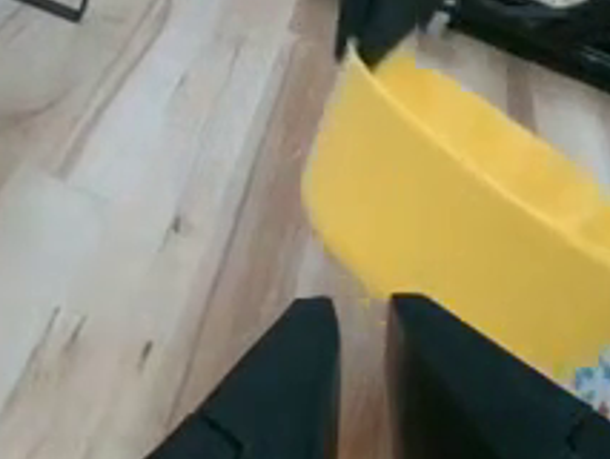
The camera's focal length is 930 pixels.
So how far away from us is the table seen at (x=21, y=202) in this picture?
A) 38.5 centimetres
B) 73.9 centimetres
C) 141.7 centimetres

A

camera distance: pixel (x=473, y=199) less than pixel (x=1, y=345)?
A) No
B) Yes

B

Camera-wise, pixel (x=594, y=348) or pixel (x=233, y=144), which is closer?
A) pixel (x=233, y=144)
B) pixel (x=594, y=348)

B

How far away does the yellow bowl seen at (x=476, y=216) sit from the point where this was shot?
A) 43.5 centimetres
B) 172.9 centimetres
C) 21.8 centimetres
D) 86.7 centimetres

C

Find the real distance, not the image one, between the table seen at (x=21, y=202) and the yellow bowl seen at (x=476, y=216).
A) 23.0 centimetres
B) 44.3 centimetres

A

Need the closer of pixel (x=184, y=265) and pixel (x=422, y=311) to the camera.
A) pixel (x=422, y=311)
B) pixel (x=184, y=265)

A

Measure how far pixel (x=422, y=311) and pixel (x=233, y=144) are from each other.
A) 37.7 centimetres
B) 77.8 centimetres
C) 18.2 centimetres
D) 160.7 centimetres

A

